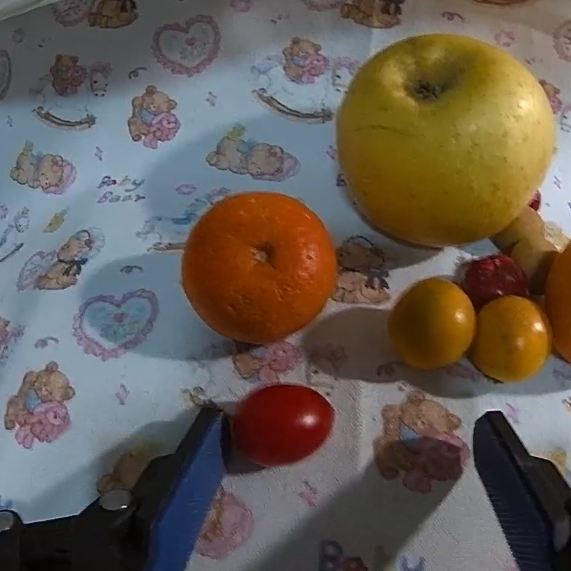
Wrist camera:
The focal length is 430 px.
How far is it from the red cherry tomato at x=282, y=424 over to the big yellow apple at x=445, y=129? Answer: Approximately 10.0 cm
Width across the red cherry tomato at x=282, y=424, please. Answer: Approximately 2.7 cm
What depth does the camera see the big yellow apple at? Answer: Approximately 12.5 cm
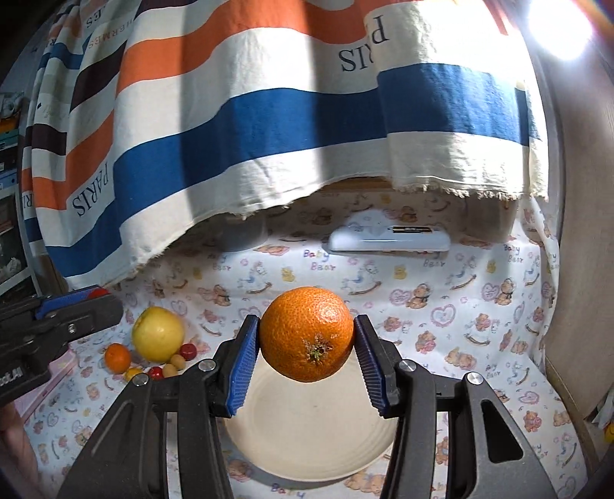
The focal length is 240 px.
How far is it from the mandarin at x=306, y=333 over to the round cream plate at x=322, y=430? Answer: Approximately 16.6 cm
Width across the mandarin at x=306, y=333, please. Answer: Approximately 4.5 cm
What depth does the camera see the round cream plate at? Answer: Approximately 18.9 cm
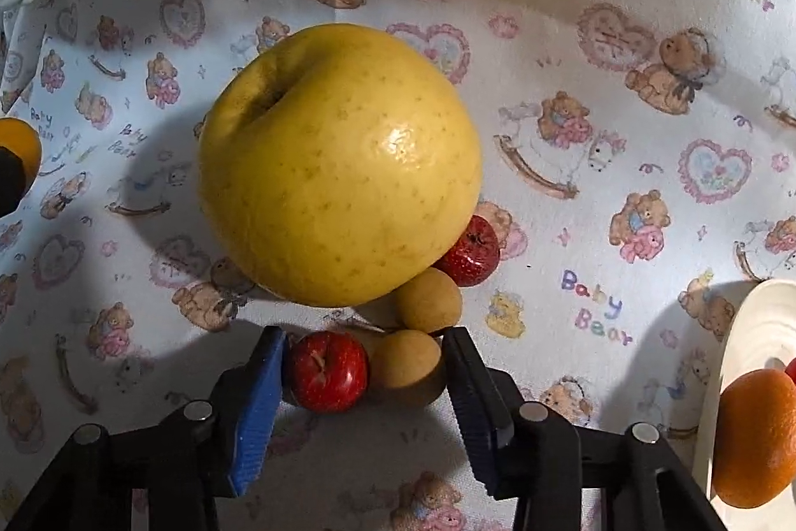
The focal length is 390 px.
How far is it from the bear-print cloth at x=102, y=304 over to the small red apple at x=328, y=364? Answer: Approximately 10.4 cm
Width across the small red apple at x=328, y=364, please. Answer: Approximately 2.4 cm
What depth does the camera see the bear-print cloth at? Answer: Approximately 13.5 cm
